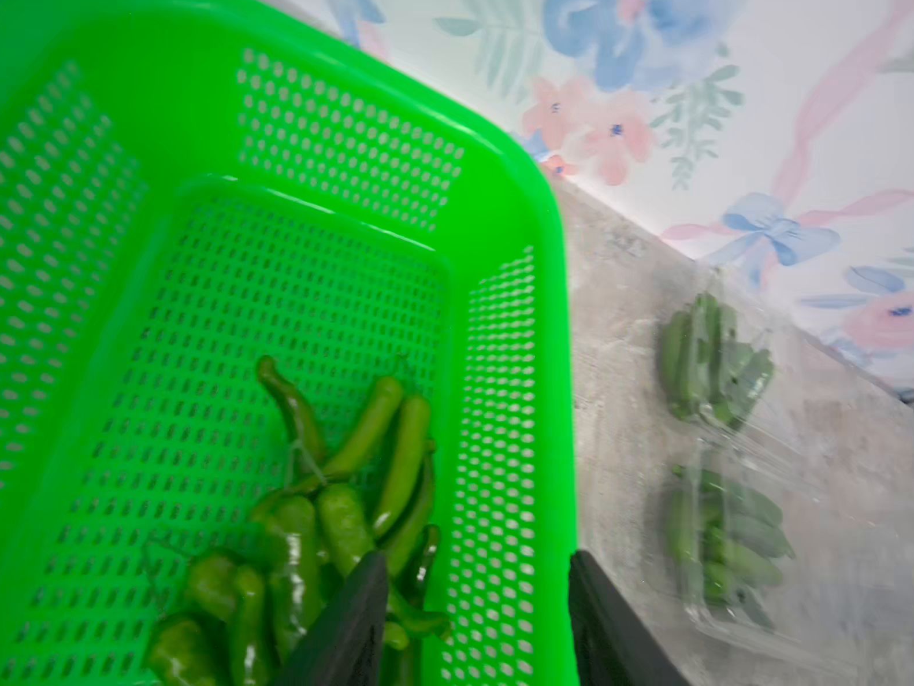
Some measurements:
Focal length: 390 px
What's the forward offset of the green basket near (207, 196) from the fingertips along the tool axis? No need to be exact. Say it as you would aloud.
=> nineteen centimetres
The gripper must shift which way to line up with the curved green pepper near (250, 651), left or right?
=> left
Along the gripper's forward direction, how far do the fingertips have left to the curved green pepper near (250, 651)? No need to be exact. Say it as you would aloud.
=> three centimetres
Could you tell me the side and height adjustment to line the gripper up with the green basket near (207, 196)? No need to be exact. Say it as you would aloud.
=> left by seventeen centimetres and up by six centimetres
